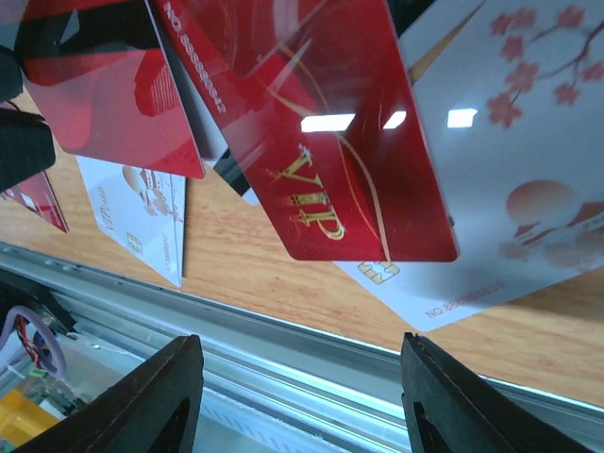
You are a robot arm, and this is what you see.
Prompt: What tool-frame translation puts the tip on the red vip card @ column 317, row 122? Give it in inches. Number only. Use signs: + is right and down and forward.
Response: [+0.1, -2.2, +0.7]

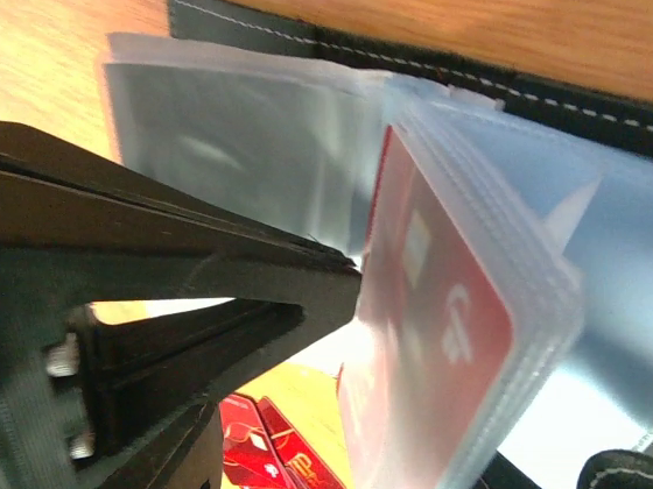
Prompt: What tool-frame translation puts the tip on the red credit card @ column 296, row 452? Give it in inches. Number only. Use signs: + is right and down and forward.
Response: [-0.4, +3.8, +3.1]

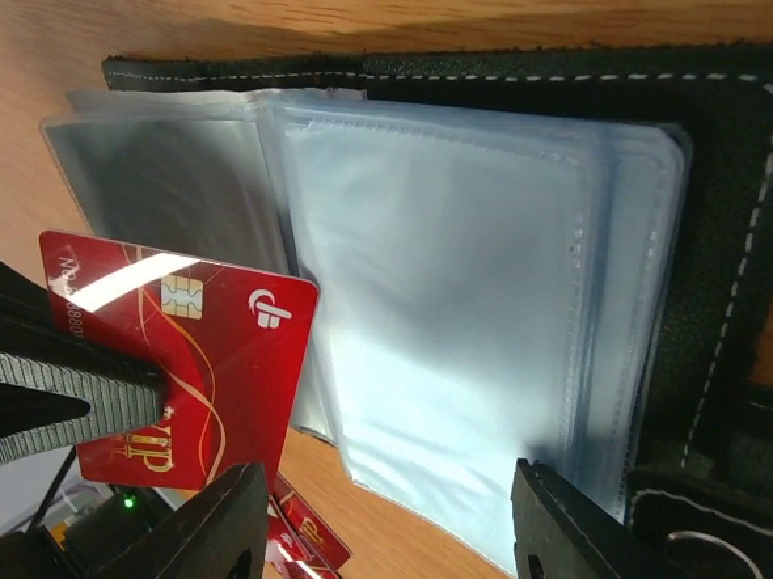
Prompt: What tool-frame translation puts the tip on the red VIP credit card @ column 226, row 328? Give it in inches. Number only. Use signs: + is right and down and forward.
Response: [-1.4, -0.8, +1.1]

